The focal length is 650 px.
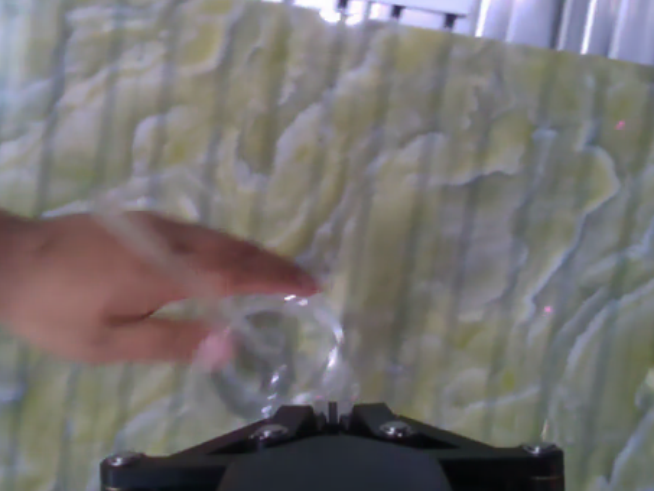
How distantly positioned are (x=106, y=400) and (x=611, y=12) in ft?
1.587

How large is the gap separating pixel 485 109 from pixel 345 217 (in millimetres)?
133

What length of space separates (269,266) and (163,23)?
235 millimetres

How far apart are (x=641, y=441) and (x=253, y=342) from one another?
0.314 meters

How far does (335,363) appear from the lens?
0.508 meters

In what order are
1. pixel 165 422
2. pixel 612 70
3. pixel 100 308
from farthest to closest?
pixel 165 422
pixel 612 70
pixel 100 308

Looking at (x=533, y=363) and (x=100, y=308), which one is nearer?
(x=100, y=308)

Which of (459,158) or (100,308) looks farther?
(459,158)

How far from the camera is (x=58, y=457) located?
0.518 m

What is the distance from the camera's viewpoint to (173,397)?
0.513 meters

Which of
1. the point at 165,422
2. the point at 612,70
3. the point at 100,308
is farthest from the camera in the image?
the point at 165,422

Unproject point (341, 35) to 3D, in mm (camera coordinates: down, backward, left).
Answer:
(-156, -483, -11)

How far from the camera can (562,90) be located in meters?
0.485

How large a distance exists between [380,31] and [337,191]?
123mm

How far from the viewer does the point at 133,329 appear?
329mm

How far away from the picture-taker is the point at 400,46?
0.483 m

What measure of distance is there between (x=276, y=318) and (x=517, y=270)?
0.621 feet

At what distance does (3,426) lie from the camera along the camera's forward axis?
1.694ft

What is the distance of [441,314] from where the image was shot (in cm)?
50.3

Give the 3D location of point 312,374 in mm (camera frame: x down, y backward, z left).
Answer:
(100, -507, 11)

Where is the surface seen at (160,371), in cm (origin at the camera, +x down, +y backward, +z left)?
(9.7, -51.1, 12.8)

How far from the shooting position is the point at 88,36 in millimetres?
486

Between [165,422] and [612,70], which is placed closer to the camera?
[612,70]
